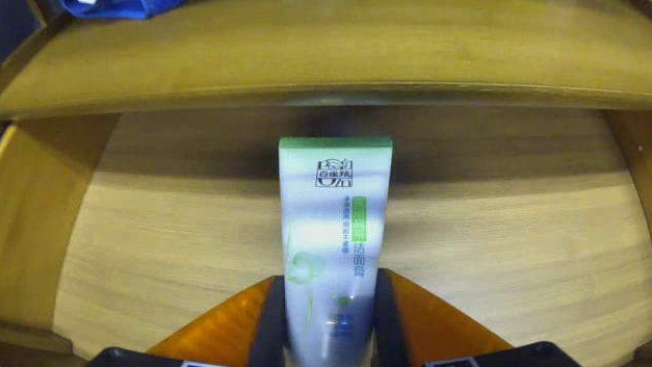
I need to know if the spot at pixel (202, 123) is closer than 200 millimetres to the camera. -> no
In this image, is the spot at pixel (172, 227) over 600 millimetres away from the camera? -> no
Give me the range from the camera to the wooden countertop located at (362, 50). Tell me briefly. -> Looks like 138 millimetres.
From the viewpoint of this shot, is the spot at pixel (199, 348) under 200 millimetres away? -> yes
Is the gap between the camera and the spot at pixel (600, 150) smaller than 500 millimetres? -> yes
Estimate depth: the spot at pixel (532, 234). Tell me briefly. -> Somewhere near 210 millimetres.
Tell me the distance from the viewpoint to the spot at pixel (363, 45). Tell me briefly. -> 141 millimetres or so.
